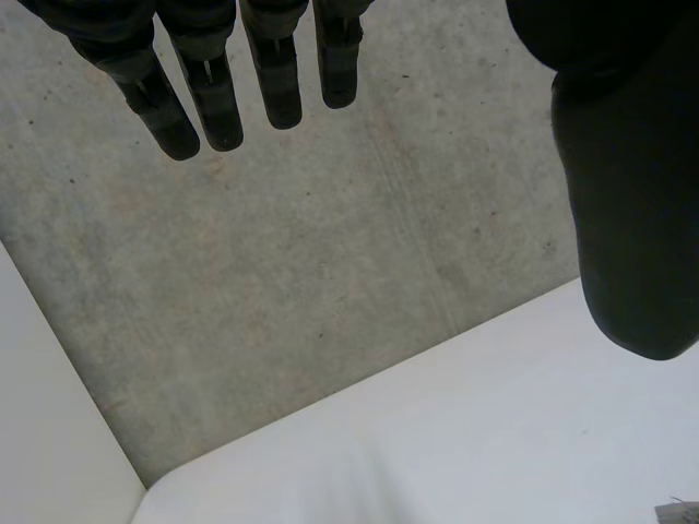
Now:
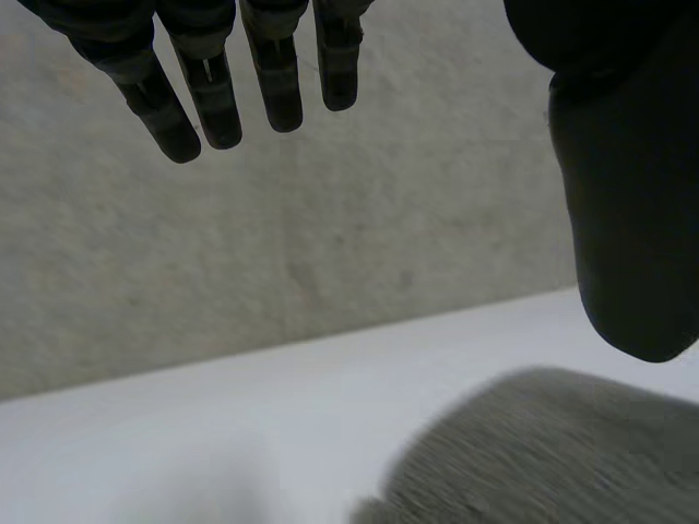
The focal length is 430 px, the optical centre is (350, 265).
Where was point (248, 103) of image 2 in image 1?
[364, 136]
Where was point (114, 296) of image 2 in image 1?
[306, 334]
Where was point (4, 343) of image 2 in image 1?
[245, 387]
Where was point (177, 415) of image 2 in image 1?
[394, 430]
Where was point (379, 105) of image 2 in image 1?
[484, 87]
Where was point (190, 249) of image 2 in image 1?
[352, 279]
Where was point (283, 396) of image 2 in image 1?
[476, 401]
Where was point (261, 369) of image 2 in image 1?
[442, 370]
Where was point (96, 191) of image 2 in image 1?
[269, 256]
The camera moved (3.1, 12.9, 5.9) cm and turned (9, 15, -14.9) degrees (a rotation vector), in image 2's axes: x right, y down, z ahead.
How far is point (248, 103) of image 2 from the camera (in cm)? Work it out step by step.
In image 1: (364, 136)
Lens distortion: small
With the camera's turn undone = (364, 136) rotated by (-9, -15, 14.9) degrees = (276, 198)
Parallax in y = 198 - 103 = 95 px
Pixels from centre = 198 - 265 = -67 px
Depth = (focal length · move down - pixels from centre · move ahead) / parallax = (430 · 12.9 - (-67) · 5.9) / 95 = (5547 - (-395.3)) / 95 = 5942.3 / 95 = 62.6 cm
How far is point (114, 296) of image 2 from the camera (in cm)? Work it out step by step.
In image 1: (306, 334)
Lens distortion: small
With the camera's turn undone = (306, 334) rotated by (-9, -15, 14.9) degrees = (155, 382)
Parallax in y = 382 - 296 = 86 px
Pixels from centre = 382 - 265 = 117 px
Depth = (focal length · move down - pixels from centre · move ahead) / parallax = (430 · 12.9 - 117 · 5.9) / 86 = (5547 - 690.3) / 86 = 4856.7 / 86 = 56.5 cm
